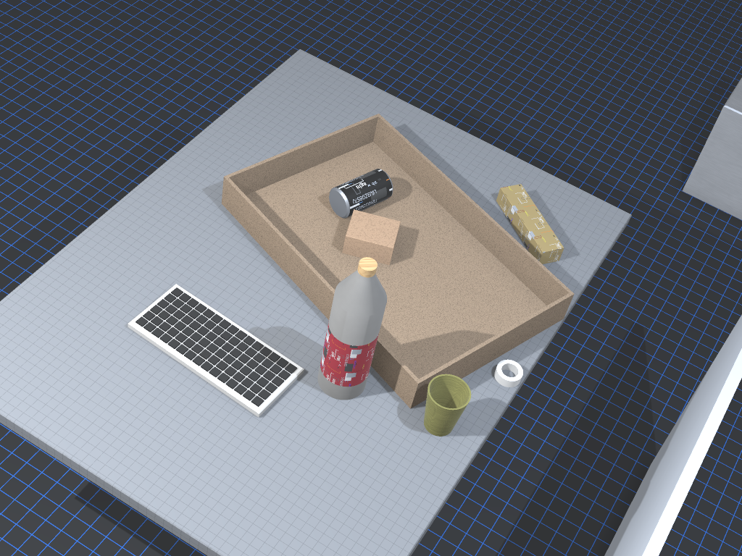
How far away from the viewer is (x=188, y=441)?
194.4cm

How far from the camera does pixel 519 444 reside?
2945 mm

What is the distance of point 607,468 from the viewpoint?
2.936 meters

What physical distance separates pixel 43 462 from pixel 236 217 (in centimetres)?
83.9

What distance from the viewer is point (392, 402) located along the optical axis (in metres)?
2.066

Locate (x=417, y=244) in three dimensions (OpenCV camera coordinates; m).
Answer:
(0.095, -0.068, 2.338)

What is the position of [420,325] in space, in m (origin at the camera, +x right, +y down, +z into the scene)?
(0.094, 0.090, 2.194)

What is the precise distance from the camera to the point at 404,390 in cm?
205.3

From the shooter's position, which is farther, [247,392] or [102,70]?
[102,70]

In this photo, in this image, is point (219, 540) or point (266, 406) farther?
point (266, 406)

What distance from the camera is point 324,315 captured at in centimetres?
217.6

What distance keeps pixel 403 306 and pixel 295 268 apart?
0.726 feet

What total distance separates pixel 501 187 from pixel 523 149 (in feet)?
4.373

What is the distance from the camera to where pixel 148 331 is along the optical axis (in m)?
2.068

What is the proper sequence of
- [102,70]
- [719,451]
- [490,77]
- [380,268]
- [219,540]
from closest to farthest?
1. [219,540]
2. [380,268]
3. [719,451]
4. [102,70]
5. [490,77]

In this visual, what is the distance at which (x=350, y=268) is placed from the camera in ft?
7.427

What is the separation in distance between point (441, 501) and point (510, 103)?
219.3 cm
